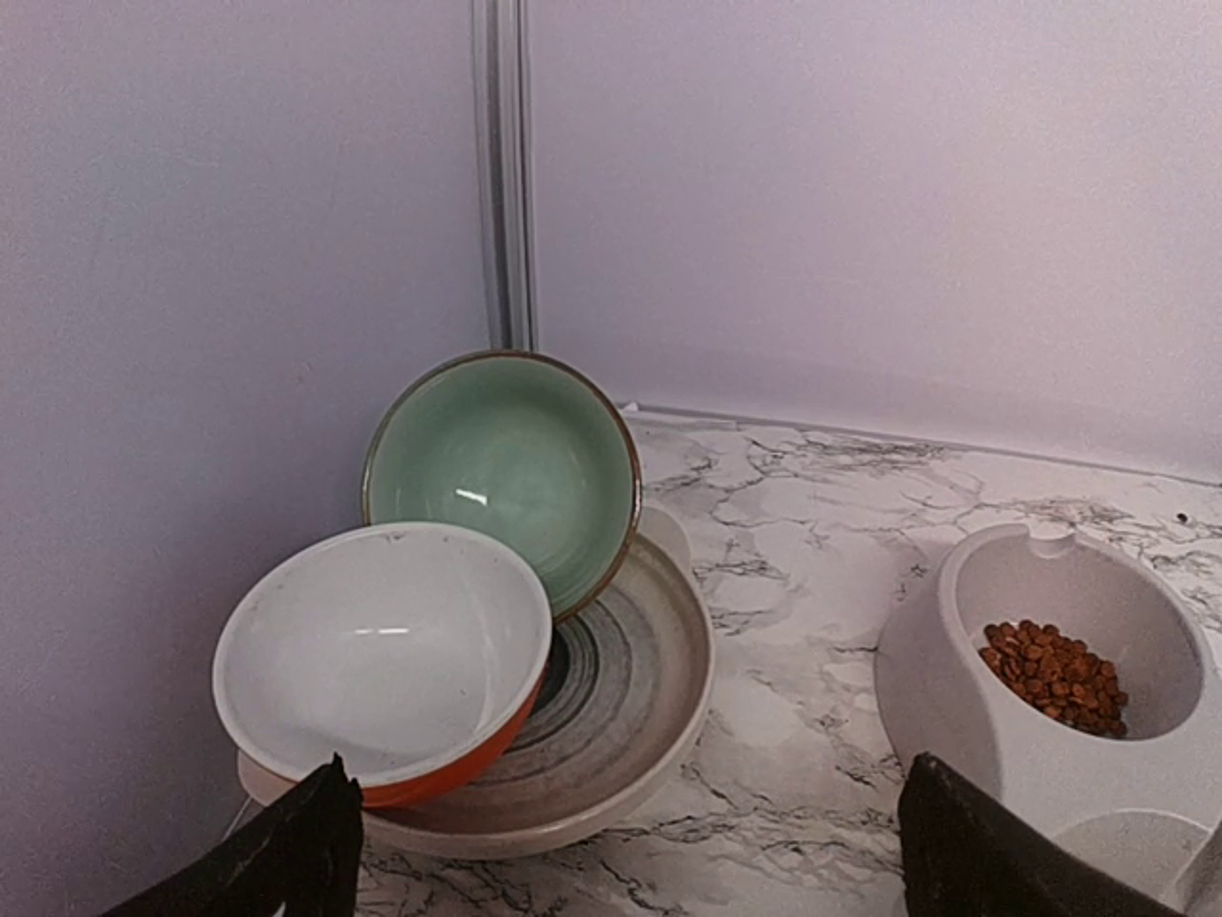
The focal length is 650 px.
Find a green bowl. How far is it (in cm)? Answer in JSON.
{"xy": [506, 447], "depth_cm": 28.9}
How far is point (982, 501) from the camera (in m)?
0.373
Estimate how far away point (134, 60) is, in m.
0.144
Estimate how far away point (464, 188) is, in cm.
40.2
